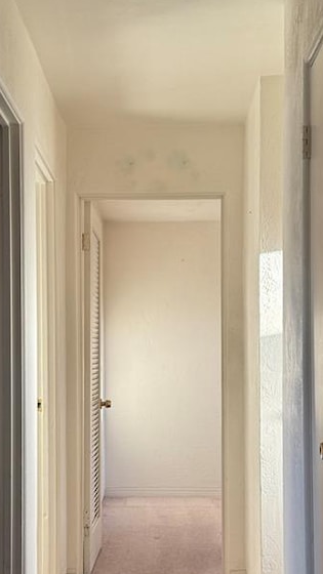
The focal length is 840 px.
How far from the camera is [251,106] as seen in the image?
402cm

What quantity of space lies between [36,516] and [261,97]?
1997 millimetres

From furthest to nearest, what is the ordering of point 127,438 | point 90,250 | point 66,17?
point 127,438 > point 90,250 > point 66,17

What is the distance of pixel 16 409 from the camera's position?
9.61ft

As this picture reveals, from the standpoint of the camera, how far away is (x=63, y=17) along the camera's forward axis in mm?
3021

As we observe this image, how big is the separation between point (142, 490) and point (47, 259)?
3461mm

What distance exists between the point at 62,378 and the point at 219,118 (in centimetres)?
151

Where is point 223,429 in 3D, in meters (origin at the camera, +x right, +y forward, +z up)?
(0.31, 4.26, -0.73)

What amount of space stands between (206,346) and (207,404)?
1.56ft

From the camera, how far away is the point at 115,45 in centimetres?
330

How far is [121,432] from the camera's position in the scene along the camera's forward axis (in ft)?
22.7

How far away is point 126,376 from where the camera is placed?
6990 millimetres

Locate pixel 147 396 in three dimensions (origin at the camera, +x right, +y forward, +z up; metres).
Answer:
(-0.12, 6.97, -0.91)

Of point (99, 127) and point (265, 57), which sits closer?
point (265, 57)

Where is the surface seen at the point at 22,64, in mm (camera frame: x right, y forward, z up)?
(-496, 3051, 785)

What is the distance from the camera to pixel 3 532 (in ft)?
9.40

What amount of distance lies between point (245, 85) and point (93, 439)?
2.07 meters

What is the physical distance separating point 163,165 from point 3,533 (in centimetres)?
216

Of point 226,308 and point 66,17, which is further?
point 226,308

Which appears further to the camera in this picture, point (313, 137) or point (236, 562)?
point (236, 562)

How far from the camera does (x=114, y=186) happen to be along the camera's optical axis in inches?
171

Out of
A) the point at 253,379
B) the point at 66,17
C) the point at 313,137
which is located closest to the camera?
the point at 313,137

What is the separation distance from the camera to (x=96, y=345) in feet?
16.4
